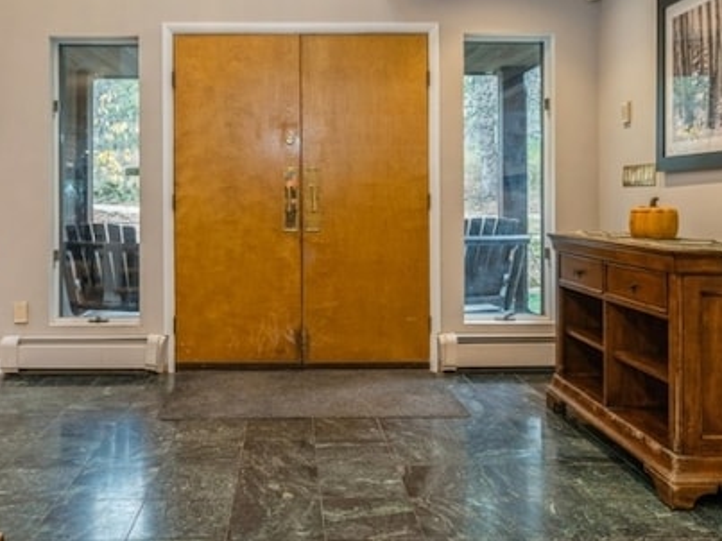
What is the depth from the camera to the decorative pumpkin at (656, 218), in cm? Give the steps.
Opposite edges: (629, 218), (679, 218)
Real span across the view ≈ 21.5 cm
Apparent span = 679 − 629 = 50 px
Focal length ≈ 640 px
Distance from the camera = focal length × real span ÷ apparent span = 640 × 21.5 ÷ 50 = 275.2 cm
